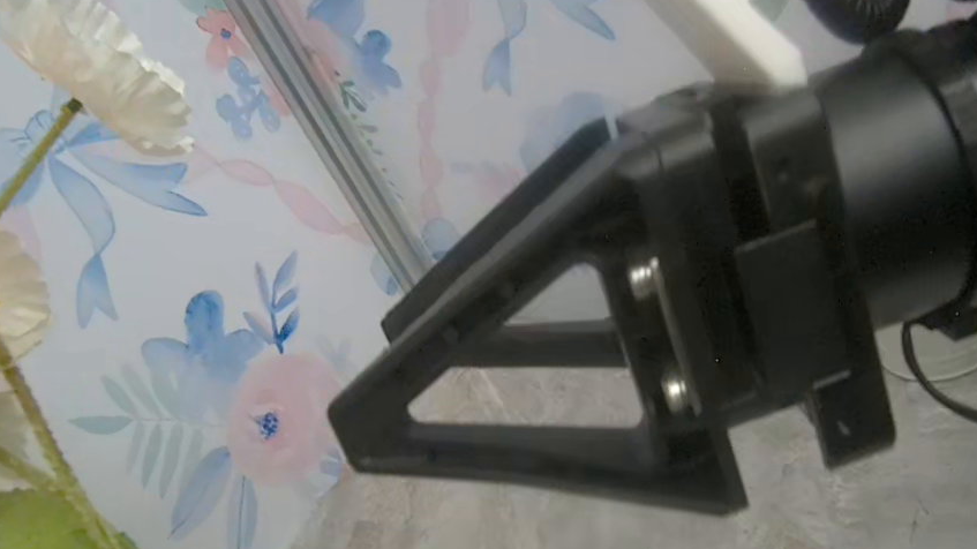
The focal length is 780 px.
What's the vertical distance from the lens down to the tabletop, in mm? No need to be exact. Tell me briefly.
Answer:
It's 422 millimetres up.
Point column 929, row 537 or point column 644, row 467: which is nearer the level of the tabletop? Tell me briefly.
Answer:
Point column 929, row 537 is lower.
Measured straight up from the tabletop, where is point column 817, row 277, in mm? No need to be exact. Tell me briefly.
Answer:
It's 342 millimetres up.
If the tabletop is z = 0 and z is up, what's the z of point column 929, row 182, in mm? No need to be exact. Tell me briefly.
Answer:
It's 337 millimetres up.
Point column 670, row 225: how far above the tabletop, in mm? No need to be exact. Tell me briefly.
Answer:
Its height is 362 millimetres.
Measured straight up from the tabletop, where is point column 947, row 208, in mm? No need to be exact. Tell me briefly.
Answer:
Its height is 331 millimetres.
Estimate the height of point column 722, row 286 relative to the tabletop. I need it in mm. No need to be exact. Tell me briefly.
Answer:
It's 348 millimetres up.
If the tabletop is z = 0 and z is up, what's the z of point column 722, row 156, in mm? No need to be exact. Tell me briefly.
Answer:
It's 366 millimetres up.
